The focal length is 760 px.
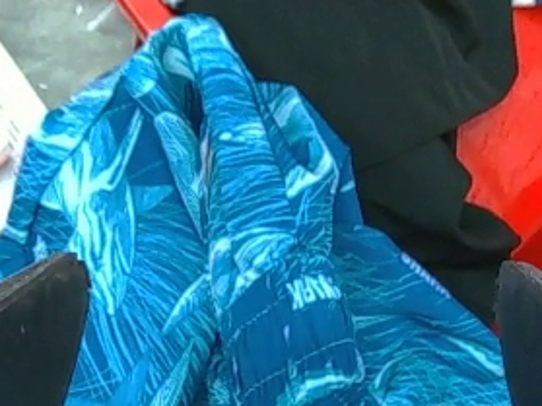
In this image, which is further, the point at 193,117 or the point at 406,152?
the point at 406,152

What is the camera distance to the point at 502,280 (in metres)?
0.145

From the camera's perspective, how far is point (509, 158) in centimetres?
42.5

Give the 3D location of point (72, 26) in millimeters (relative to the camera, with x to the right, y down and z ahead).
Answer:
(-96, -87, 376)

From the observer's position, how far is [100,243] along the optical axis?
273 mm

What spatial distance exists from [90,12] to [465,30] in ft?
0.610

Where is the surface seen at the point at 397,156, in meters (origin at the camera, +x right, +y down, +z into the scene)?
(0.052, -0.019, 0.309)

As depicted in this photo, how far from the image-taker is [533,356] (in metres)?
0.123

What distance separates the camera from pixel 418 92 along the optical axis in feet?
1.048

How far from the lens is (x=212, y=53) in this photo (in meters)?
0.257

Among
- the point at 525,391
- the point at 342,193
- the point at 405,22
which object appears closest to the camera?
the point at 525,391

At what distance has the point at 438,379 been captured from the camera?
0.300 m

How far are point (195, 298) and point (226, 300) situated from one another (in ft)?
0.095

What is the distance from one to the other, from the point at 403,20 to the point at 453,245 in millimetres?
101

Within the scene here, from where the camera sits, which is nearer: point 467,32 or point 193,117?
point 193,117

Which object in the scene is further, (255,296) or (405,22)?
(405,22)

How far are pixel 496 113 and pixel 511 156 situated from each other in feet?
0.085

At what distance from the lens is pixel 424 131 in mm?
314

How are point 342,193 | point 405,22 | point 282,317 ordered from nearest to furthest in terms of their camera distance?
1. point 282,317
2. point 342,193
3. point 405,22

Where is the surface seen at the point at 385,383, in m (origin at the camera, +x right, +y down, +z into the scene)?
(0.046, 0.073, 0.306)

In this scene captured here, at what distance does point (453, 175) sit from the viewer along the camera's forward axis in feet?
1.027

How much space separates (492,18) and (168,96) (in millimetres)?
212

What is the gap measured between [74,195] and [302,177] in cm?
8.8
